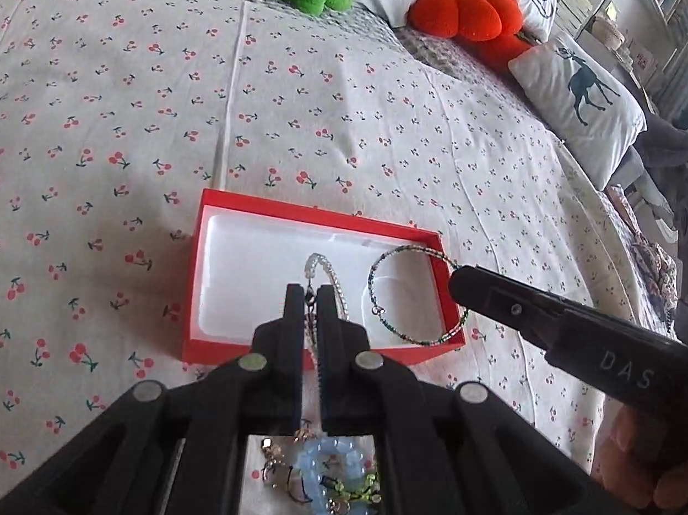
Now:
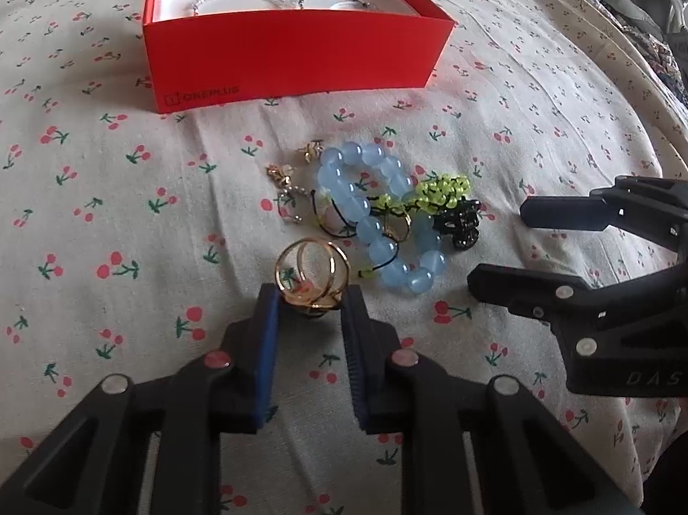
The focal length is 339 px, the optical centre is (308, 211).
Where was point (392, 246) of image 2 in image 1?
out of view
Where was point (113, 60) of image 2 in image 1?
[144, 268]
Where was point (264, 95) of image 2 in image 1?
hidden
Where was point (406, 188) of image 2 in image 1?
[358, 475]
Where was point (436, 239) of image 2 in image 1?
[364, 513]
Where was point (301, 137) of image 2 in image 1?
hidden
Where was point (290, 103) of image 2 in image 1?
hidden
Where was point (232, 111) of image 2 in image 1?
hidden
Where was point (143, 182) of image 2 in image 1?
hidden
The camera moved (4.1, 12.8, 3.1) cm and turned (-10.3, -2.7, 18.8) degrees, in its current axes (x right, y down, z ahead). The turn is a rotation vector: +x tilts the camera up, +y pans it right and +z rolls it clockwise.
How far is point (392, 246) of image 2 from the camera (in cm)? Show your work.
Same point in image 1: out of view, so can't triangulate
Depth ≈ 13.7 cm
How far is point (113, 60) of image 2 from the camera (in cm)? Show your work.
Same point in image 1: (144, 268)
Lens distortion: too large to triangulate
Depth ≈ 17.8 cm
